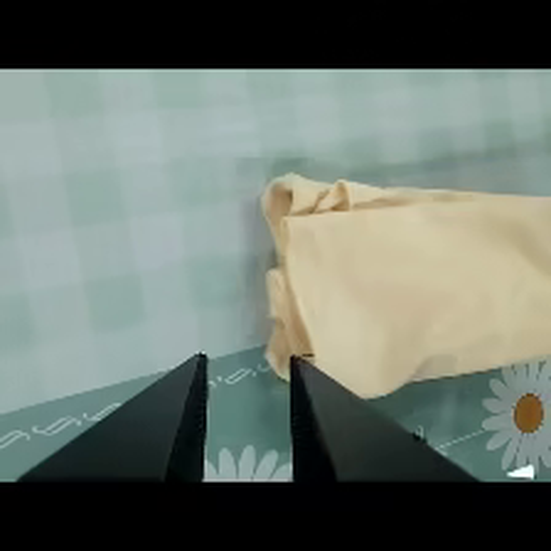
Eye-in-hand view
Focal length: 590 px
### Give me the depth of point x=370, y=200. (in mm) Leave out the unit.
490

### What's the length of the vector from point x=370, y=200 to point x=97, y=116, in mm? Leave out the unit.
225

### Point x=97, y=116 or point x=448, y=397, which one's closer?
point x=97, y=116

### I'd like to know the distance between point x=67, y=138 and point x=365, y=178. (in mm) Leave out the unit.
250

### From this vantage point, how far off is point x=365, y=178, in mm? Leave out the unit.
520

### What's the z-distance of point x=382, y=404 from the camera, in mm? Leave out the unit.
524

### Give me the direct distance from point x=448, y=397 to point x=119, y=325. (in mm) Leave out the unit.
313

